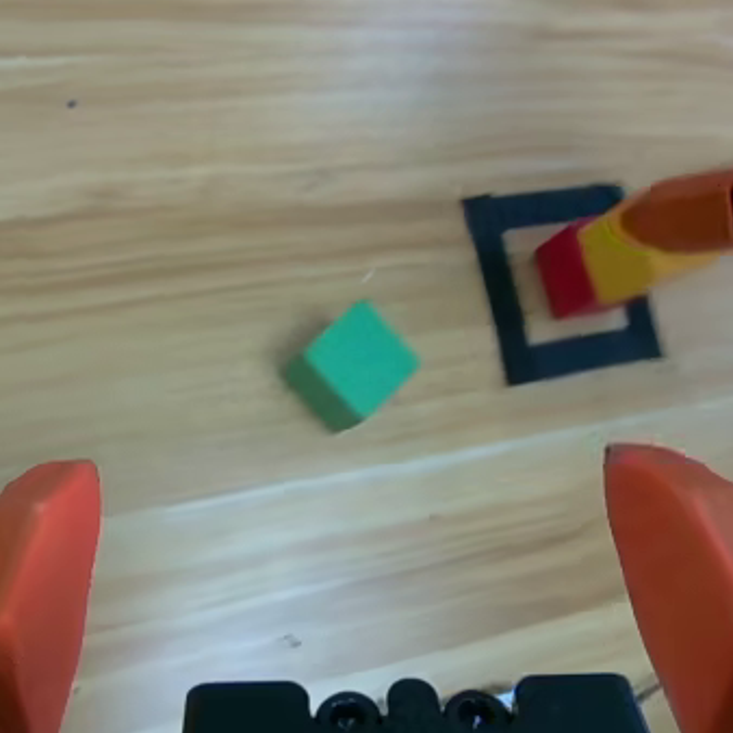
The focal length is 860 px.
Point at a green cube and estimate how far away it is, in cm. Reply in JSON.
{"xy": [358, 363], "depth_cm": 37.3}
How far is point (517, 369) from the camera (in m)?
0.440
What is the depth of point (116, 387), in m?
0.383
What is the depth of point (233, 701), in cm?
7.9
